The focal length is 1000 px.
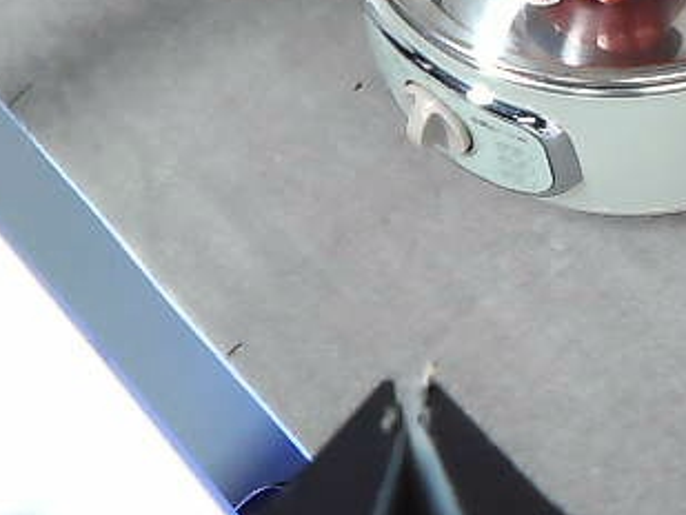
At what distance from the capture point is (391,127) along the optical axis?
53.5 cm

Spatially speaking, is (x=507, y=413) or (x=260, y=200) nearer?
(x=507, y=413)

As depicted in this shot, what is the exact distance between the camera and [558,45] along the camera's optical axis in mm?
484

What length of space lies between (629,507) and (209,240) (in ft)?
0.828

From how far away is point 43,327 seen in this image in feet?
1.796

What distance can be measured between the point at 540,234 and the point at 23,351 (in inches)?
10.97

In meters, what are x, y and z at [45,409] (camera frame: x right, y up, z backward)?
(-0.152, -0.077, -0.529)

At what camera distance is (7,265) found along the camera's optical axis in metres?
0.568

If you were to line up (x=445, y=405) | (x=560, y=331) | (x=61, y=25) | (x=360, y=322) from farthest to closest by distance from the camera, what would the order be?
(x=61, y=25) > (x=360, y=322) > (x=560, y=331) > (x=445, y=405)

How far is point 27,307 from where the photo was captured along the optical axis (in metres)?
0.555

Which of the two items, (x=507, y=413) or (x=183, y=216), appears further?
(x=183, y=216)

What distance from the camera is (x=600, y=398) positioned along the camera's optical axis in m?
0.456

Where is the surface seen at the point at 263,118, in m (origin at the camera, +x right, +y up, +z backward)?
(-0.045, 0.078, -0.561)

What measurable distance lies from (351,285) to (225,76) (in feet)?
0.505

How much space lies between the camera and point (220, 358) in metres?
0.507

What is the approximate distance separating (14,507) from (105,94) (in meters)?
0.235

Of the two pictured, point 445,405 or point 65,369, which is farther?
point 65,369

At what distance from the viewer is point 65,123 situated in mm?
597

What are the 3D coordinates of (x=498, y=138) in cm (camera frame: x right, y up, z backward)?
(6.5, 4.9, -41.1)

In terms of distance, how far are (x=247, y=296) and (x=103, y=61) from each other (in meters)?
0.185

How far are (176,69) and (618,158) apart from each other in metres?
0.290

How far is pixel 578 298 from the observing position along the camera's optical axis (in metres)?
0.475

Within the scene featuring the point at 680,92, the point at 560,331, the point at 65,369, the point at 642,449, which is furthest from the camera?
the point at 65,369
